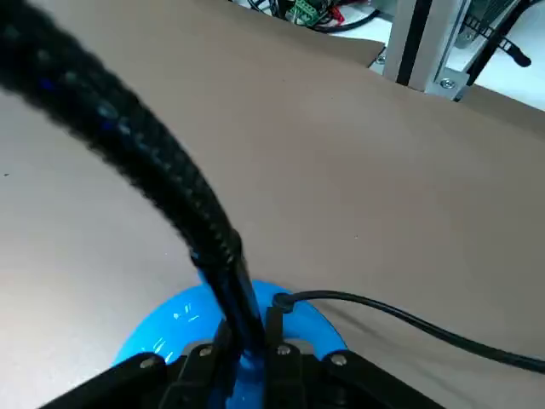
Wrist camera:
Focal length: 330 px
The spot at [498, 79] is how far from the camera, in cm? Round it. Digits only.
28
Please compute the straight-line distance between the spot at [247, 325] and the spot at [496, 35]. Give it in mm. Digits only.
282
